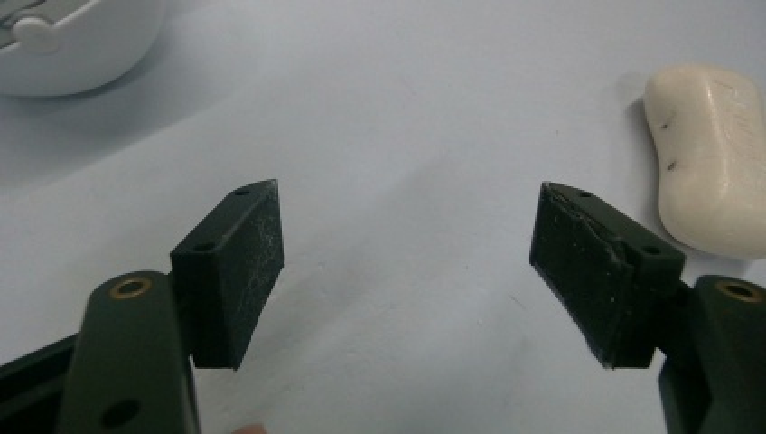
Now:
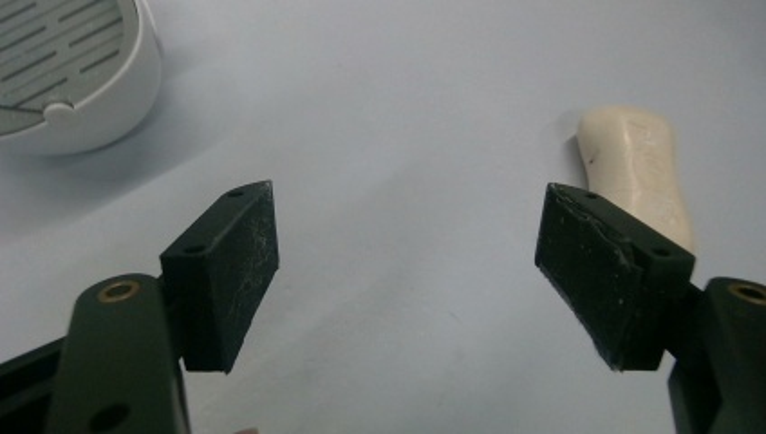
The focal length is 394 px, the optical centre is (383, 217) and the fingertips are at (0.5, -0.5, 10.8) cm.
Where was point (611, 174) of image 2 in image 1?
[693, 140]
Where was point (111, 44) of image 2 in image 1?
out of view
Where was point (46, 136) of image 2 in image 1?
[19, 64]
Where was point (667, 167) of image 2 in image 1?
[760, 131]
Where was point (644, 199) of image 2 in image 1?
[738, 167]
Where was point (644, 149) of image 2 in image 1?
[732, 110]
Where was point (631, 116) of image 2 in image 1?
[715, 74]
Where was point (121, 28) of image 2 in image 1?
out of view
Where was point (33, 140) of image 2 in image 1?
[5, 68]
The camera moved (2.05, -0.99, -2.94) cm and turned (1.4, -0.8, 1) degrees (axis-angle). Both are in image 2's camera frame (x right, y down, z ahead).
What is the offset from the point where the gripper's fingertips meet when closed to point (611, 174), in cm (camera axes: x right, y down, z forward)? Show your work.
Same point in image 1: (693, 140)
Lens distortion: small
Corrected for the turn = (693, 140) rotated by (-1.4, 0.8, -1) degrees = (699, 144)
Parallax in x = 699 - 611 = 88 px
Pixels from centre = 699 - 383 = 316 px
Depth = (focal length * move right - pixels from centre * move ahead) / parallax = (394 * 2.05 - 316 * (-2.94)) / 88 = (807.7 - (-929.04)) / 88 = 1736.74 / 88 = 19.7 cm
Right of the camera = (x - centre x) * depth / focal length = (611 - 383) * 19.7 / 394 = 11.4 cm
Down from the camera = (y - centre y) * depth / focal length = (174 - 217) * 19.7 / 394 = -2.1 cm
From the fingertips = (right, down, depth) - fingertips = (11.4, -2.1, 19.7) - (0.5, -0.5, 10.8) = (10.9, -1.6, 8.9) cm
Between the fingers? no
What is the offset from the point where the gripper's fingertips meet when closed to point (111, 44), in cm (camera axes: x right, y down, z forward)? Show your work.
Same point in image 1: out of view, so can't triangulate
Depth by eye ~ 16.7 cm
Right of the camera ~ -11.7 cm
Down from the camera ~ -7.4 cm
From the fingertips = (right, down, depth) - fingertips = (-11.7, -7.4, 16.7) - (0.5, -0.5, 10.8) = (-12.2, -6.9, 5.9) cm
Between the fingers? no
